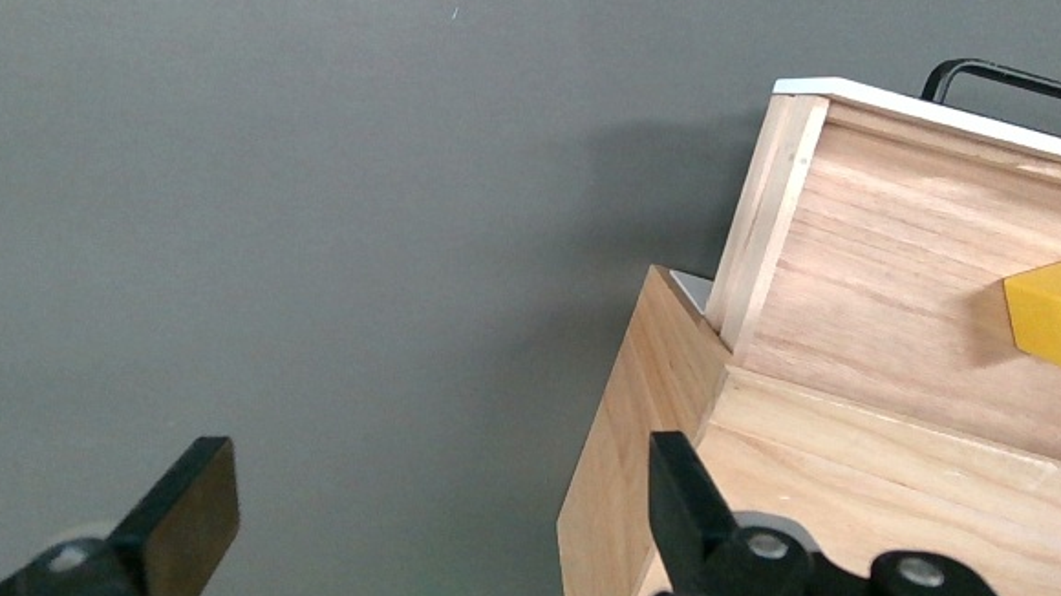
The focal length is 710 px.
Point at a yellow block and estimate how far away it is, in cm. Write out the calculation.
Location: (1036, 295)
Endpoints: (1037, 269), (1037, 355)
Size in the image = 355 − 269 = 86 px
Real size ≈ 5.2 cm
Distance from the camera = focal length × real size ÷ size in the image = 710 × 5.2 ÷ 86 = 42.9 cm
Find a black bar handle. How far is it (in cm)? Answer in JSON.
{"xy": [946, 72], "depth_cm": 39.8}
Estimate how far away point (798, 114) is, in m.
0.399
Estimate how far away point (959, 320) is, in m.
0.454
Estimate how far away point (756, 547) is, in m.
0.107
